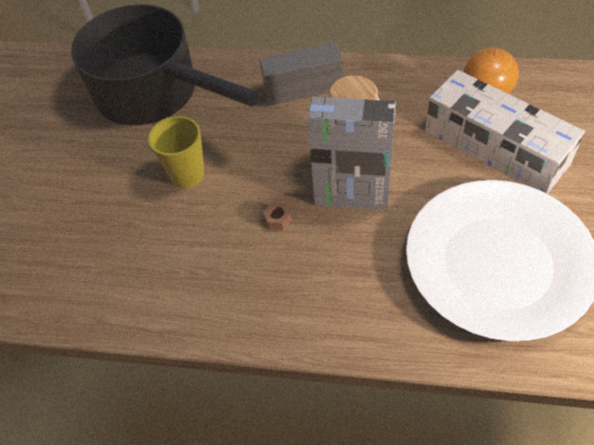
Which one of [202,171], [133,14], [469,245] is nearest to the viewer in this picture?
[469,245]

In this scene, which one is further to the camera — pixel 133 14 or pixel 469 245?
pixel 133 14

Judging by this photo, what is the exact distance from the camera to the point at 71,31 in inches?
95.11

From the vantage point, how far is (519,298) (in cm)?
77.6

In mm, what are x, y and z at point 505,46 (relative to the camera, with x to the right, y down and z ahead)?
(710, -600, 2203)

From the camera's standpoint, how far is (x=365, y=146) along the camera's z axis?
2.516 ft

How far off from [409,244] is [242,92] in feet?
0.95

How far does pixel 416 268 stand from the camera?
31.10 inches

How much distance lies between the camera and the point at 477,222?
0.84 metres

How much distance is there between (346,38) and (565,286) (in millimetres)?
1684

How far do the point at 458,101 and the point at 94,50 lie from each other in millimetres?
569

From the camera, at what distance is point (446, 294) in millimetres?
779

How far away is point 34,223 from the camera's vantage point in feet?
2.94

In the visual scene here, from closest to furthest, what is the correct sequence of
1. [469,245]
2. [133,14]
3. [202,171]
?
[469,245] < [202,171] < [133,14]

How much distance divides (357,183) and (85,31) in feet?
1.63

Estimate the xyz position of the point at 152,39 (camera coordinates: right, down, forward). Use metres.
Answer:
(-0.236, -0.300, 1.057)

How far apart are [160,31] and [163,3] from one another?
1559 millimetres

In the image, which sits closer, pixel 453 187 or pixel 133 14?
pixel 453 187

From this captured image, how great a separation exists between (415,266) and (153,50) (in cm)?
58.6

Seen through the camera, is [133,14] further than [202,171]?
Yes

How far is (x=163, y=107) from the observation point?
976mm

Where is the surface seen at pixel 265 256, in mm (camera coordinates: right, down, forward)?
(-40, 44, 840)

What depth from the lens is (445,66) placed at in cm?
101.6
